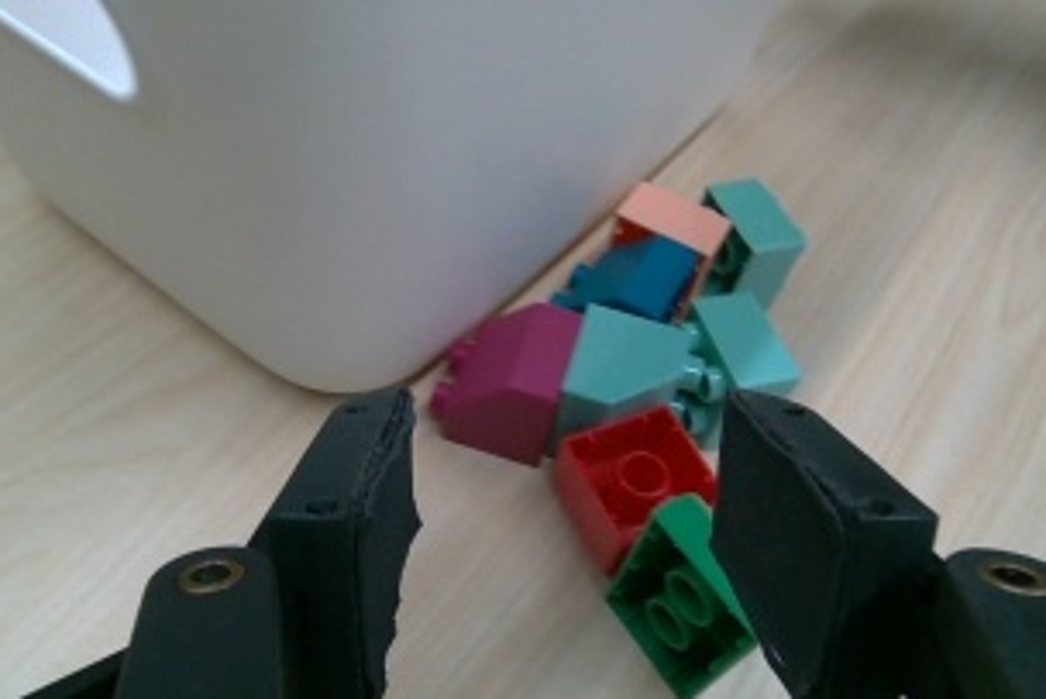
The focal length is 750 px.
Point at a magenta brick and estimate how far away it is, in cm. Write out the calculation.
Position in the image: (497, 390)
Edges: (479, 449), (526, 308)
Span in the image = √((526 - 479)² + (449 - 308)²) = 149 px
True span ≈ 4.0 cm
Depth = focal length · true span / span in the image = 750 · 4.0 / 149 = 20.1 cm
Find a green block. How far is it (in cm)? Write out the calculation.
Position in the image: (669, 593)
Edges: (643, 536), (735, 661)
Span in the image = √((735 - 643)² + (661 - 536)²) = 155 px
True span ≈ 3.4 cm
Depth = focal length · true span / span in the image = 750 · 3.4 / 155 = 16.5 cm
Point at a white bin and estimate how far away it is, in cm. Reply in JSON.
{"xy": [342, 160], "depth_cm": 14.1}
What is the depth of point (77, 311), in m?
0.225
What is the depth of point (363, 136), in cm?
13.7
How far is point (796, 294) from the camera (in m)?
0.259
